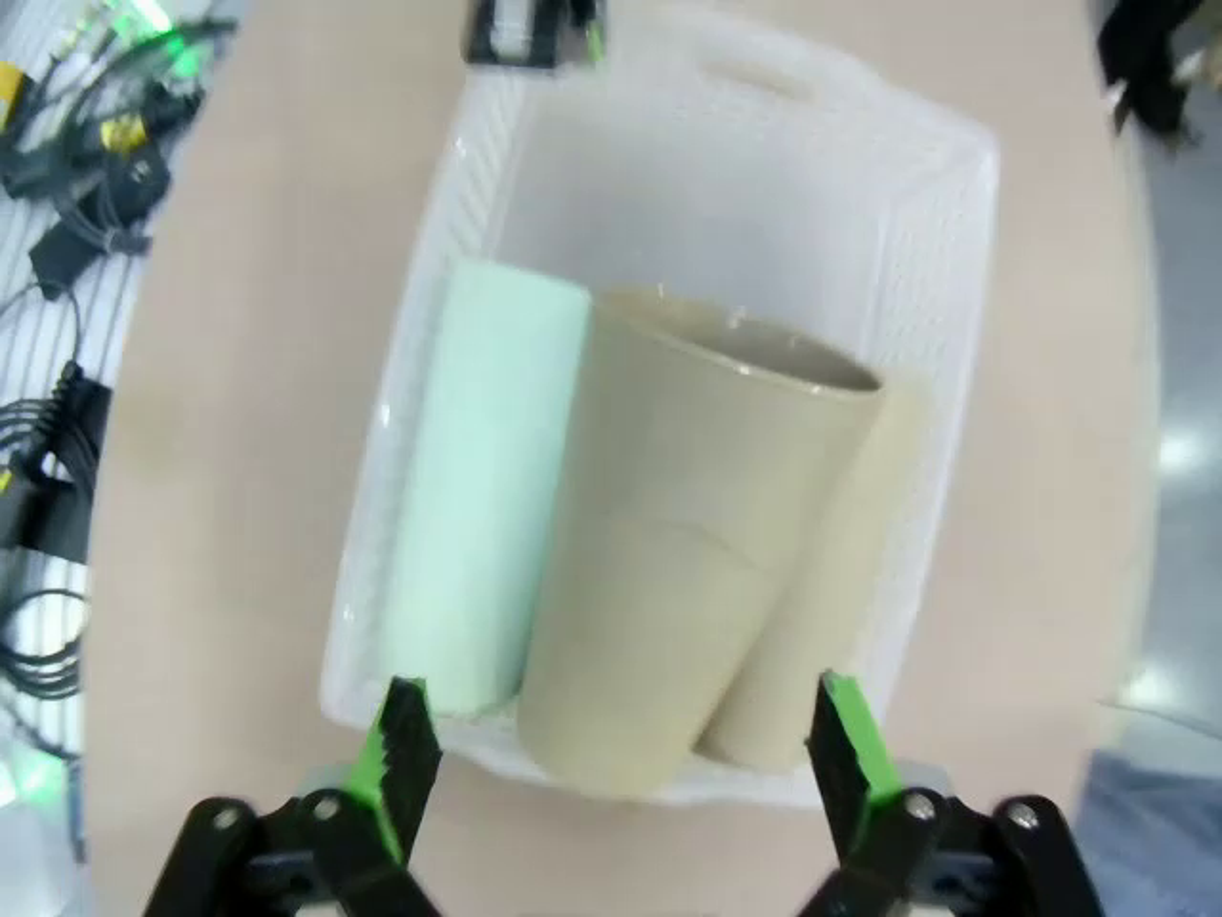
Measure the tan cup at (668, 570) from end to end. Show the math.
Actual span ≈ 16.9 cm
Edge pixels: (598, 794), (748, 319)
Span in the image = √((748 − 598)² + (794 − 319)²) = 498 px
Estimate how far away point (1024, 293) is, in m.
0.346
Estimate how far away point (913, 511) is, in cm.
25.5
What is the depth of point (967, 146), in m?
0.238
